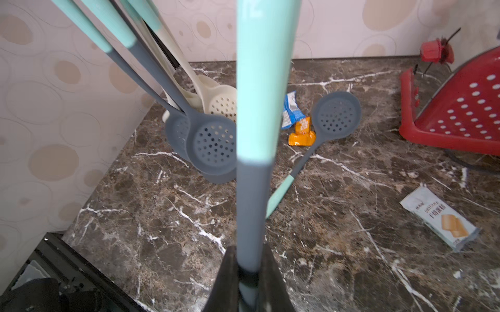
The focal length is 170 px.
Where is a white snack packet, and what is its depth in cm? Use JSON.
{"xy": [438, 217], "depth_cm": 27.7}
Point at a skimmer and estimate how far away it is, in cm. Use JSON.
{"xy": [256, 94], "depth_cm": 4.6}
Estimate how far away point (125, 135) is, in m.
0.680
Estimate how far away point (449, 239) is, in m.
0.262
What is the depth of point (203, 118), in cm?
29.1
